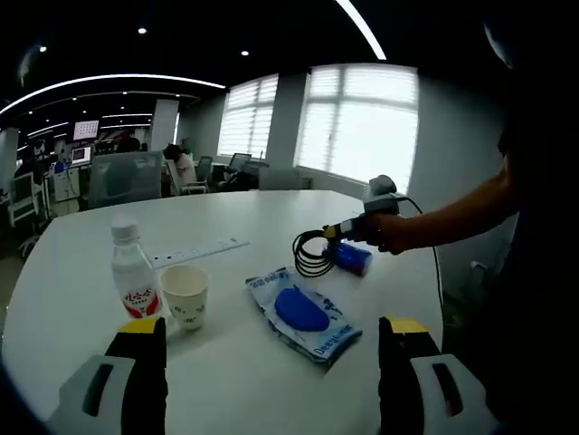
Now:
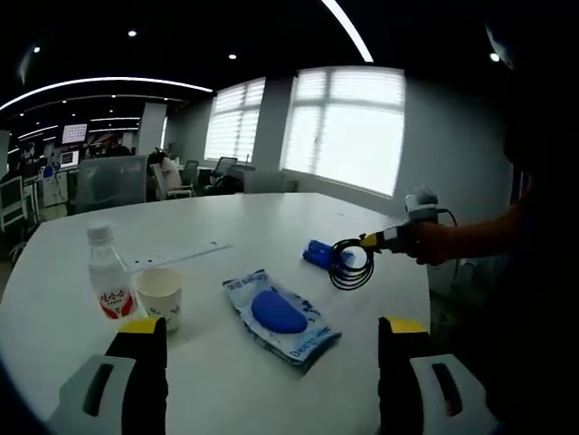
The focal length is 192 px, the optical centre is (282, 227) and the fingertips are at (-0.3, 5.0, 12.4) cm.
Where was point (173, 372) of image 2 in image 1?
[194, 369]
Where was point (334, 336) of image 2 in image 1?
[355, 334]
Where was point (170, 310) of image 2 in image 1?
[196, 309]
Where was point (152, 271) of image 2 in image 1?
[174, 269]
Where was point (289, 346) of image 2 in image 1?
[313, 344]
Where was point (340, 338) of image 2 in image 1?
[361, 336]
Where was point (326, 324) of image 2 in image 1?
[347, 323]
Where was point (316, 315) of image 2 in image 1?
[337, 314]
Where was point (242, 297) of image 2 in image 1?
[265, 295]
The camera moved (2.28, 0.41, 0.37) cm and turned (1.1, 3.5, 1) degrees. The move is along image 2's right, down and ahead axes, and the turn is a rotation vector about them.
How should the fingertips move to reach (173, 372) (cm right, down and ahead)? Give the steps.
In image 1: (194, 369)
Lens distortion: too large to triangulate
Estimated depth: about 16.3 cm
Right of the camera: about -14.2 cm
Down from the camera: about 18.9 cm
From the fingertips = (right, down, depth) - fingertips = (-14.2, 18.9, 16.3) - (-0.3, 5.0, 12.4) = (-13.9, 13.9, 3.9) cm
Between the fingers? no
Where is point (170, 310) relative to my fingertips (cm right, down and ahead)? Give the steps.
In image 1: (196, 309)
Lens distortion: too large to triangulate
Estimated depth: about 20.5 cm
Right of the camera: about -14.9 cm
Down from the camera: about 11.0 cm
From the fingertips = (right, down, depth) - fingertips = (-14.9, 11.0, 20.5) - (-0.3, 5.0, 12.4) = (-14.6, 6.0, 8.1) cm
Between the fingers? no
